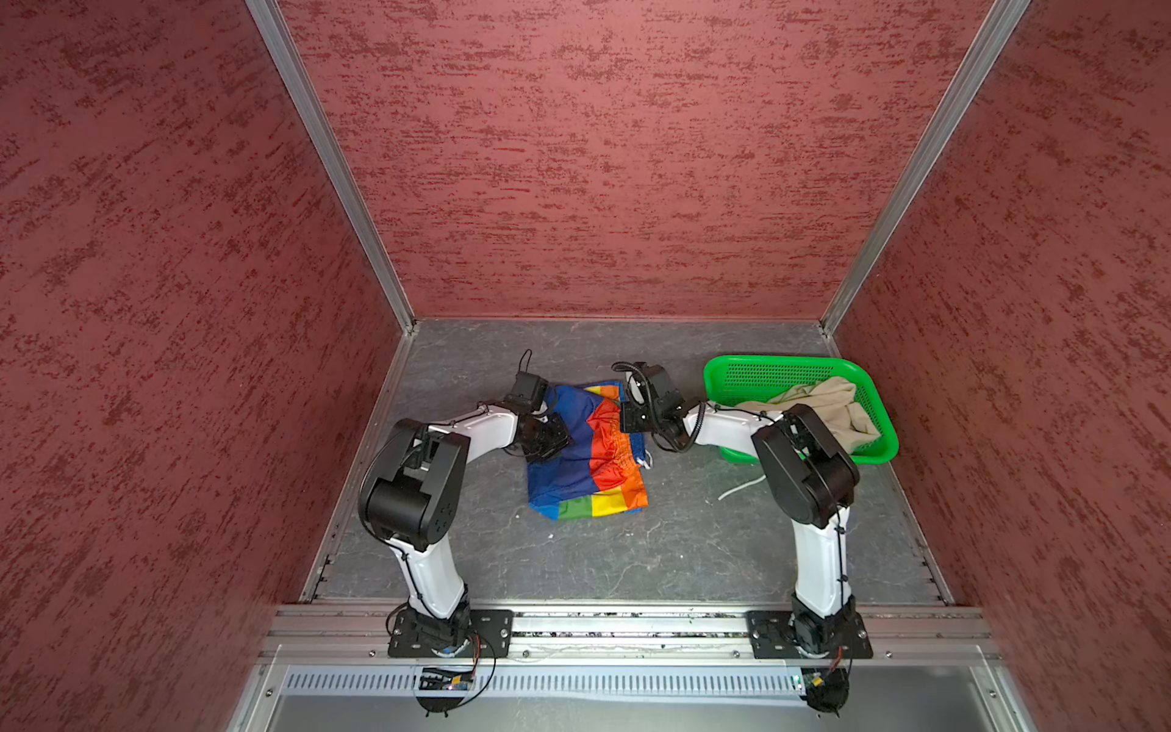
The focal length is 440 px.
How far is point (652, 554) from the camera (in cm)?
84.4
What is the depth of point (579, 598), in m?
0.797
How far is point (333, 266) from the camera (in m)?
0.935
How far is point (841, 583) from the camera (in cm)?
62.6
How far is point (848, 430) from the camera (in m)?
0.934
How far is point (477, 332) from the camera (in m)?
1.210
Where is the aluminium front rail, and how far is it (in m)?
(294, 632), 0.772 m
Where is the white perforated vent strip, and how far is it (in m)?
(542, 682), 0.713 m
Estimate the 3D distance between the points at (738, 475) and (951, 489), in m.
0.389
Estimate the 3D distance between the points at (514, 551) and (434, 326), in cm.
67.3
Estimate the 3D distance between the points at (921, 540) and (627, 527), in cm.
61.6
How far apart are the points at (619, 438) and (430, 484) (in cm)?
52.4
